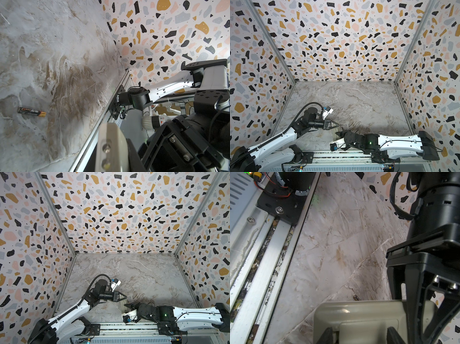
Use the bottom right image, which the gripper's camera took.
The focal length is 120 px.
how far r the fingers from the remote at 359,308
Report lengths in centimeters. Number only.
2
